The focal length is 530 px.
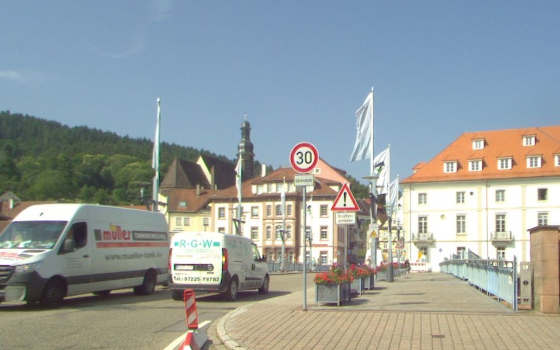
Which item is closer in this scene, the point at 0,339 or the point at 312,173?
the point at 0,339

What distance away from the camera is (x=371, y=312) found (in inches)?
393

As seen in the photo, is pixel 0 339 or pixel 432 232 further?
pixel 432 232

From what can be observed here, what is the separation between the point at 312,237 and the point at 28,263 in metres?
50.8

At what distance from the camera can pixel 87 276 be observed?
14.0m

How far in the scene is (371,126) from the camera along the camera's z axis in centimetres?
2479

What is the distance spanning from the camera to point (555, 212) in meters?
56.6

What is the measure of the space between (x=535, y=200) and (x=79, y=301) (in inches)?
2171

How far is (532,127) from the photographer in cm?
6582

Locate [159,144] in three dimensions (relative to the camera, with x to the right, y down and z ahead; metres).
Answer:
(-5.92, -1.41, 27.49)

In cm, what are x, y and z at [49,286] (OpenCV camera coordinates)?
(-536, 253, 1284)

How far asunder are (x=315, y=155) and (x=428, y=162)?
5872 cm

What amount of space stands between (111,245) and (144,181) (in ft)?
35.1

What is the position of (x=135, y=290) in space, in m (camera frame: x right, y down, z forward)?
(-4.97, 3.85, 18.67)

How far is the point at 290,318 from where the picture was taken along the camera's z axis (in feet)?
31.5

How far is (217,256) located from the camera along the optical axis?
46.4ft

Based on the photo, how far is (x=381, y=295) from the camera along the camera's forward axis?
14.4 m

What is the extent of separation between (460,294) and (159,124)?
17.9 metres

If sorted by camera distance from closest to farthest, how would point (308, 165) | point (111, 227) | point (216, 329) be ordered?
point (216, 329)
point (308, 165)
point (111, 227)

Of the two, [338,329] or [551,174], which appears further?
[551,174]

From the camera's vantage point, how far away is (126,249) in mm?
15885

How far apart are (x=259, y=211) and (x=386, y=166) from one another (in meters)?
44.7

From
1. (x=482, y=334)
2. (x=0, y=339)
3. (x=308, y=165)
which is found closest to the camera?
(x=482, y=334)
